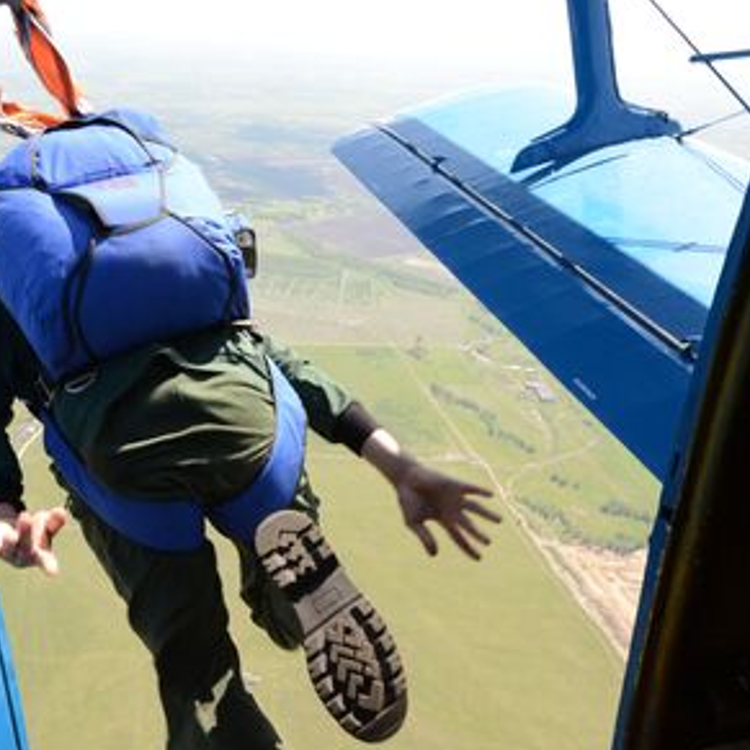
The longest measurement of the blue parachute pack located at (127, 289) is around 0.58 meters.
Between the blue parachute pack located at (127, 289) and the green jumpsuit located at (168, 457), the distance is 0.22 meters.
